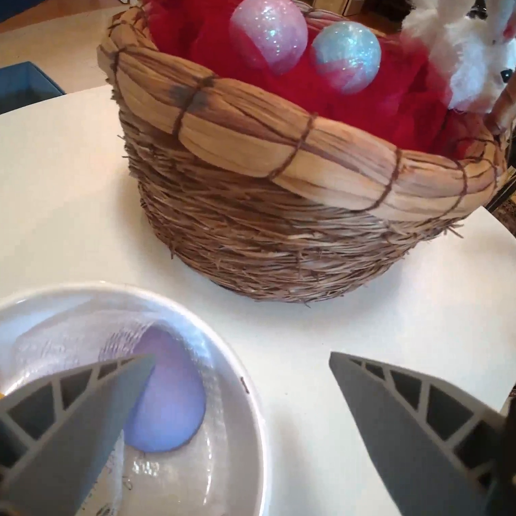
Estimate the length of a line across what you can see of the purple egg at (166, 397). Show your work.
True span ≈ 4.9 cm
Edge pixels: (161, 452), (173, 336)
Span in pixels = √((173 - 161)² + (452 - 336)²) = 117 px
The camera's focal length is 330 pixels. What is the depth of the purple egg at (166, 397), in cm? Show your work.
Depth = focal length × true span / span in pixels = 330 × 4.9 / 117 = 13.8 cm
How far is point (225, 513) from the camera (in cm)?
12.3
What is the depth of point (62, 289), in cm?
13.3
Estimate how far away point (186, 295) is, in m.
0.207
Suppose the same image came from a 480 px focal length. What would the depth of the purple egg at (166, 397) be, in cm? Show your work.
Depth = focal length × true span / span in pixels = 480 × 4.9 / 117 = 20.1 cm
